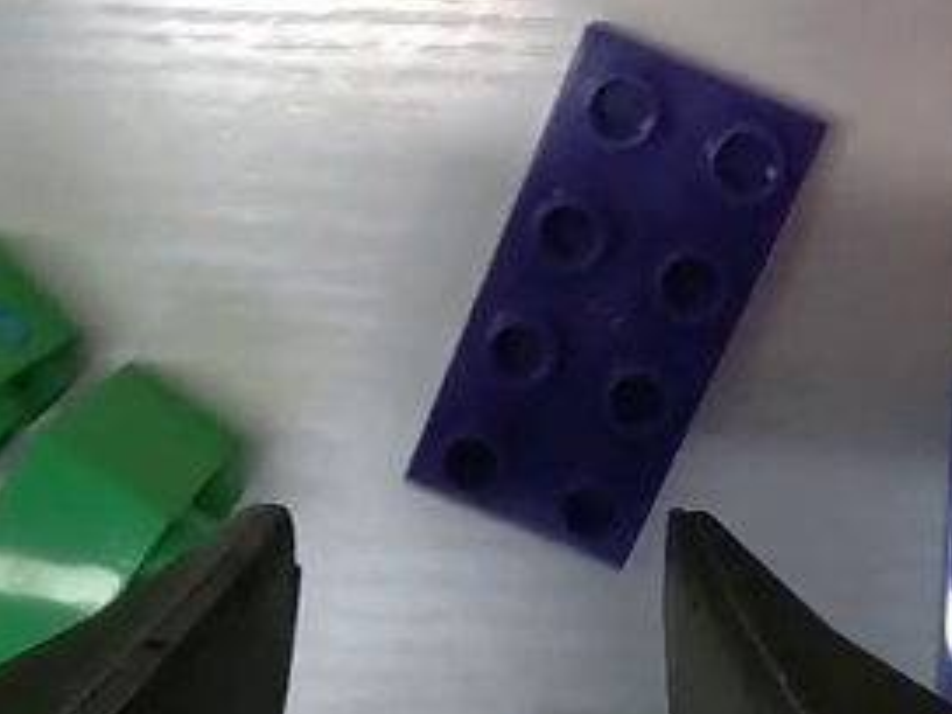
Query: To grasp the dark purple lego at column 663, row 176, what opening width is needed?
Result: 31 mm
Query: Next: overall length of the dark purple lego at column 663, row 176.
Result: 61 mm
